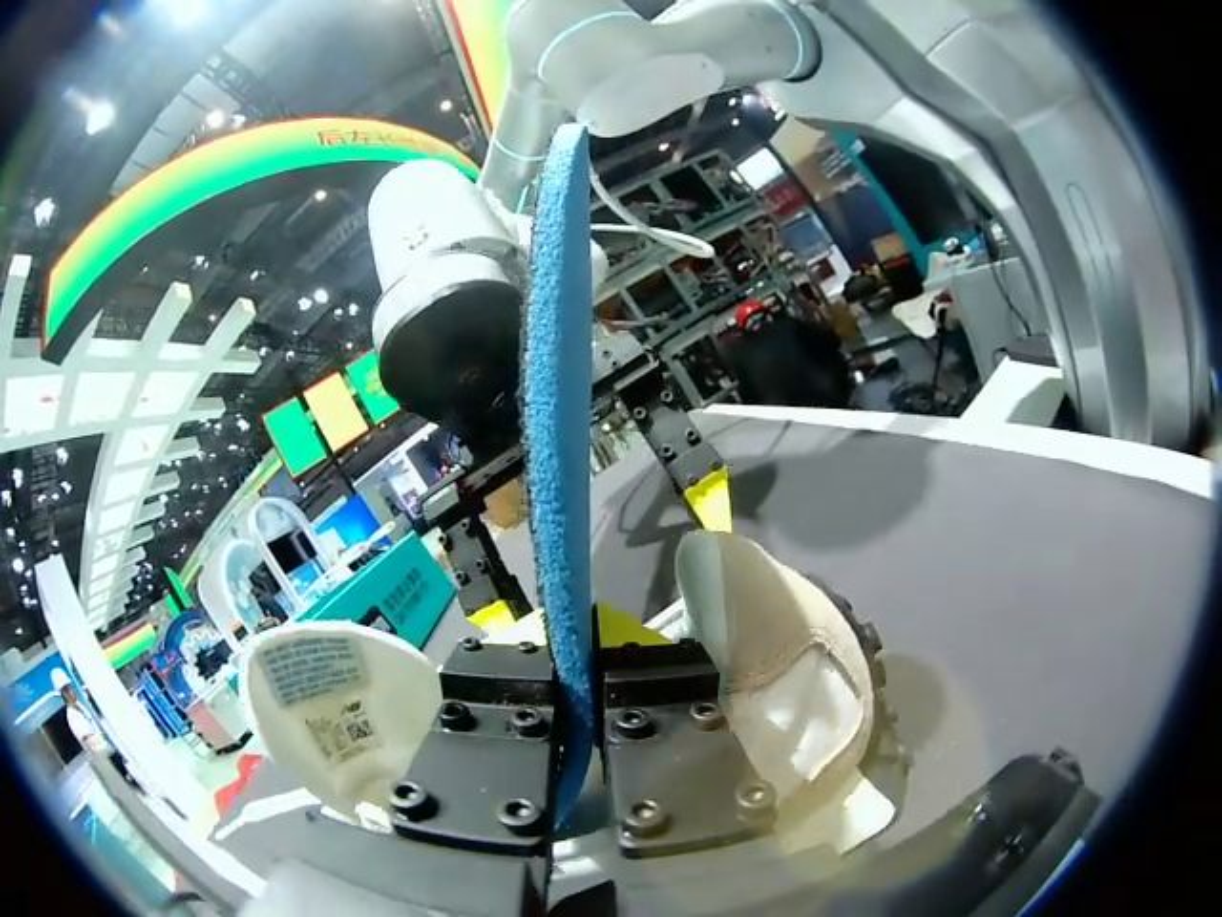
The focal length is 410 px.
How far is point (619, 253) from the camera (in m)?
2.144
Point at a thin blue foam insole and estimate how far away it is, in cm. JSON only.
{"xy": [558, 346], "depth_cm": 7.1}
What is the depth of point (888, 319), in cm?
291.9
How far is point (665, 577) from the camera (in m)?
0.338
